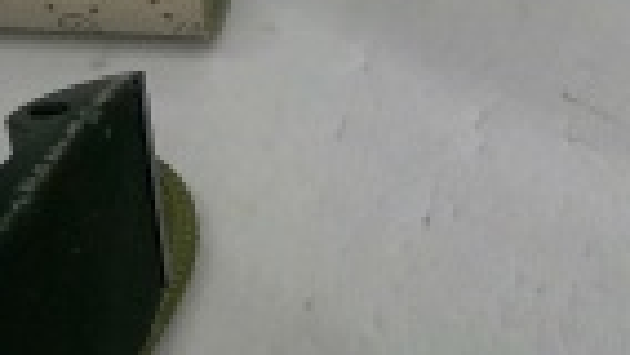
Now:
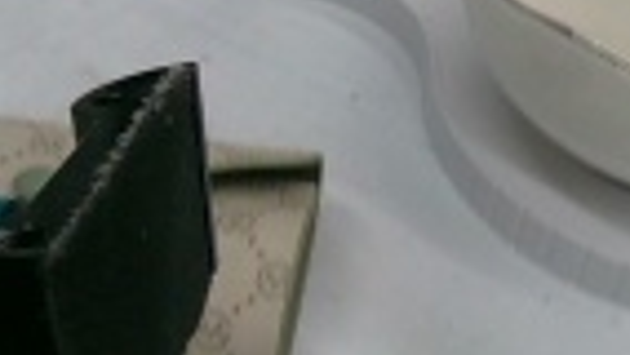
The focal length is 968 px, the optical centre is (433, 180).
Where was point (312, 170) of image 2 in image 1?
out of view
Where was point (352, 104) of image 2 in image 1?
out of view
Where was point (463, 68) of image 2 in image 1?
out of view
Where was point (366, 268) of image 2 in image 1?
out of view
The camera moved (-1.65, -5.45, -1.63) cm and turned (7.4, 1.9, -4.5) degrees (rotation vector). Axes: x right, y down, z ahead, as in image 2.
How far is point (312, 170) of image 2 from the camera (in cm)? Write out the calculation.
Same point in image 1: out of view, so can't triangulate
Depth by eye ≈ 24.7 cm
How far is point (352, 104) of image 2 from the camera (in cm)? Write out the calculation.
Same point in image 1: out of view, so can't triangulate
Depth by eye ≈ 29.8 cm
